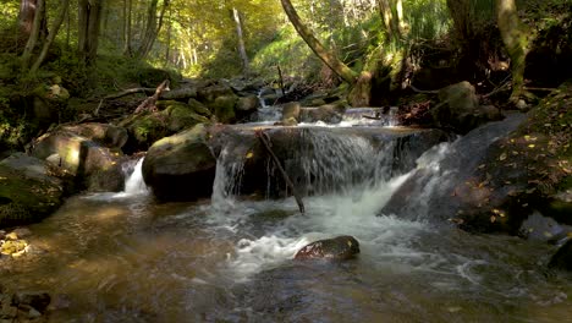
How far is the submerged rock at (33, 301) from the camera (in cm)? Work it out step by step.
Edge pixels: (13, 294), (49, 304)
Actual size: about 30.0 cm
Size in pixels = sqrt((49 - 13)^2 + (304 - 294)^2) = 37 px
Focal length: about 450 px
Depth = focal length * actual size / size in pixels = 450 * 30.0 / 37 = 364.9 cm
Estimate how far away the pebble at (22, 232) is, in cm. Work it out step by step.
Edge pixels: (12, 232), (30, 230)
Actual size: about 24.1 cm
Size in pixels = sqrt((30 - 12)^2 + (232 - 230)^2) = 18 px
Depth = focal length * actual size / size in pixels = 450 * 24.1 / 18 = 602.5 cm
